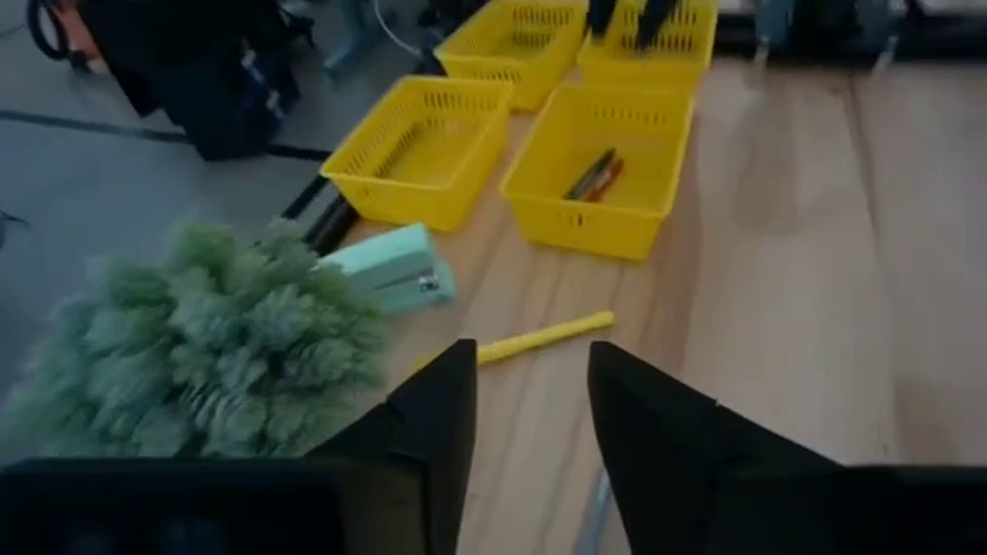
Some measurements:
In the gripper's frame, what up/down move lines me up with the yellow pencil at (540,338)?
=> 0.086 meters down
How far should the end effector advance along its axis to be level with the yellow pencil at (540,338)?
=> 0.190 meters
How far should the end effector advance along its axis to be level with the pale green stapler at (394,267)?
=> 0.213 meters
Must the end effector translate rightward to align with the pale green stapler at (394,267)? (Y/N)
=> N
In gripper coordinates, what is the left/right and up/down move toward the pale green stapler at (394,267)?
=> 0.078 meters left, 0.047 meters down
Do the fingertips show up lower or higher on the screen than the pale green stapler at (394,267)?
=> lower
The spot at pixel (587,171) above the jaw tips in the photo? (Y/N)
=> Y
